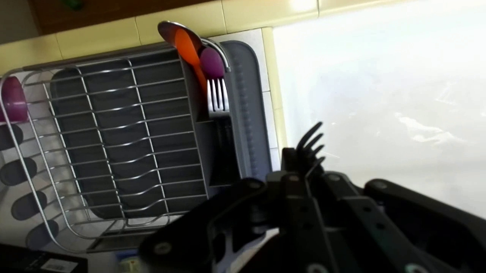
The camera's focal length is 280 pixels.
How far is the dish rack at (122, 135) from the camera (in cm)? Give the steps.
True size ≈ 40.9 cm
Edge pixels: (17, 166), (265, 127)
Size in the image = sqrt((265 - 17)^2 + (166 - 127)^2) = 251 px
Distance from the camera = focal length * true size / size in the image = 280 * 40.9 / 251 = 45.6 cm
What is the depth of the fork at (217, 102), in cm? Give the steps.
True size ≈ 4.8 cm
Edge pixels: (215, 79), (219, 116)
Size in the image = sqrt((219 - 215)^2 + (116 - 79)^2) = 37 px
Distance from the camera = focal length * true size / size in the image = 280 * 4.8 / 37 = 36.3 cm
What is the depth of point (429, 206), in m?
0.10
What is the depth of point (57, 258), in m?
0.63
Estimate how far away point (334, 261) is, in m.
0.07
